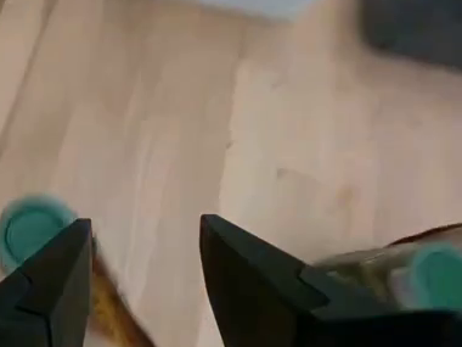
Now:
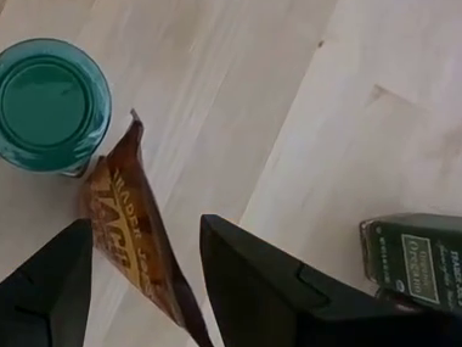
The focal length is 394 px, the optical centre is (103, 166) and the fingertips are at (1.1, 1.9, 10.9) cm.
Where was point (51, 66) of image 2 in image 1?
[37, 212]
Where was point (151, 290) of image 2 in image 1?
[129, 346]
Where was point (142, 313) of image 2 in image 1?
out of view
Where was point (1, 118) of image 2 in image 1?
[10, 248]
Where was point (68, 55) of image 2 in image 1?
[47, 202]
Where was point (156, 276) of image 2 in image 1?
[130, 336]
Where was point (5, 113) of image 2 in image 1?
[12, 245]
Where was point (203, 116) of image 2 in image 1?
[156, 216]
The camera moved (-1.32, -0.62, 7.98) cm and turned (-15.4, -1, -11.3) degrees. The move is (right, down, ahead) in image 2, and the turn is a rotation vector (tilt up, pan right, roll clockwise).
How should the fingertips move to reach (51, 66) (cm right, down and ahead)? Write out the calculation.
Same point in image 1: (37, 212)
Lens distortion: small
Without the rotation = (37, 212) rotated by (15.4, 1, 11.3) degrees = (46, 93)
Parallax in y = 93 - 66 = 27 px
Pixels from centre = 93 - 166 = -73 px
Depth = (focal length × move down - pixels from centre × move ahead) / parallax = (394 × (-0.62) - (-73) × 7.98) / 27 = (-244.28 - (-582.54)) / 27 = 338.26 / 27 = 12.5 cm
Right of the camera = (x - centre x) × depth / focal length = (51 - 103) × 12.5 / 394 = -1.6 cm
Down from the camera = (y - centre y) × depth / focal length = (66 - 166) × 12.5 / 394 = -3.2 cm
Offset = (right, down, depth) - fingertips = (-1.6, -3.2, 12.5) - (1.1, 1.9, 10.9) = (-2.7, -5.1, 1.6) cm
Between the fingers? no
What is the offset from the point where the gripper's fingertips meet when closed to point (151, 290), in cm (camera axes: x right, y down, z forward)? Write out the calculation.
Same point in image 1: (129, 346)
Lens distortion: small
Without the rotation = (129, 346) rotated by (15.4, 1, 11.3) degrees = (111, 232)
Parallax in y = 232 - 290 = -58 px
Pixels from centre = 232 - 166 = 66 px
Depth = (focal length × move down - pixels from centre × move ahead) / parallax = (394 × (-0.62) - 66 × 7.98) / (-58) = (-244.28 - 526.68) / (-58) = -770.96 / (-58) = 13.3 cm
Right of the camera = (x - centre x) × depth / focal length = (151 - 103) × 13.3 / 394 = 1.6 cm
Down from the camera = (y - centre y) × depth / focal length = (290 - 166) × 13.3 / 394 = 4.2 cm
Offset = (right, down, depth) - fingertips = (1.6, 4.2, 13.3) - (1.1, 1.9, 10.9) = (0.5, 2.3, 2.4) cm
Between the fingers? no
